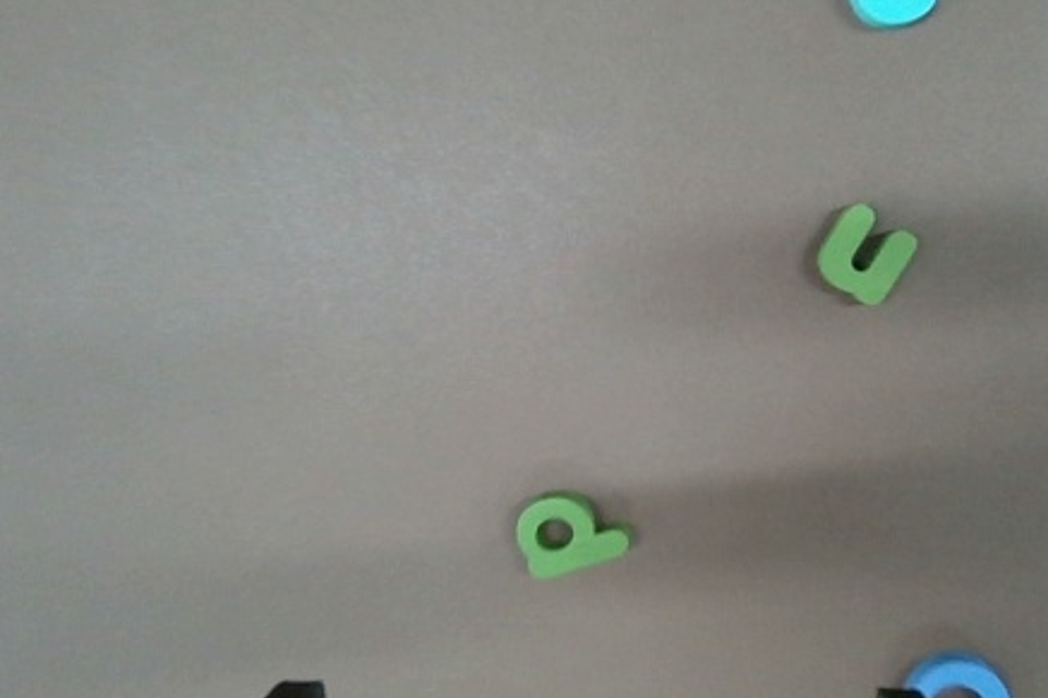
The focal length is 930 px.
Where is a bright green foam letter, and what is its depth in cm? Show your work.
Pixel: (862, 265)
Endpoints: (828, 233), (900, 276)
Size in the image = √((900 − 828)² + (276 − 233)²) = 84 px
True size ≈ 2.5 cm
Distance = focal length × true size ÷ size in the image = 930 × 2.5 ÷ 84 = 27.7 cm
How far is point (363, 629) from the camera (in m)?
0.302
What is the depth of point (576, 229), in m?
0.282
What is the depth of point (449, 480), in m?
0.294
